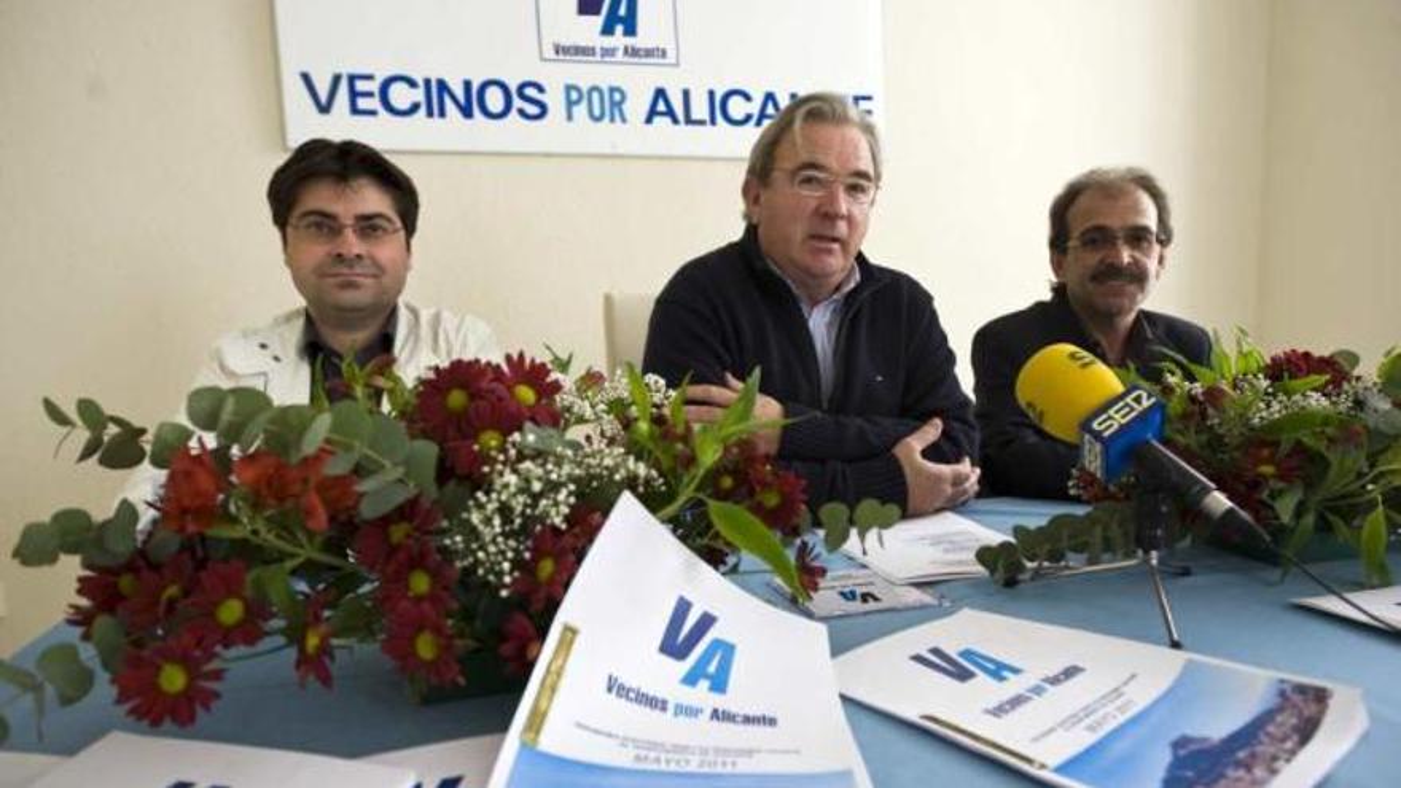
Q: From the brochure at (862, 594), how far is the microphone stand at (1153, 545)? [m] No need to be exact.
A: Around 0.24 m
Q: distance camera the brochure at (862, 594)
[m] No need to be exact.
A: Around 0.82 m
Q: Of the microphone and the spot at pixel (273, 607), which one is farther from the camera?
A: The microphone
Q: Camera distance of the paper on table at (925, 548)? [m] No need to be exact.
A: Around 0.97 m
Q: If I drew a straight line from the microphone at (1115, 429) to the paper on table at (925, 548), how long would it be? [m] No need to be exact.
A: Around 0.26 m
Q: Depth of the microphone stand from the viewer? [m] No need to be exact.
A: Around 0.79 m
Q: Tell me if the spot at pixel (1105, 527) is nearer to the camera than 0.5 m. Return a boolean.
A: False
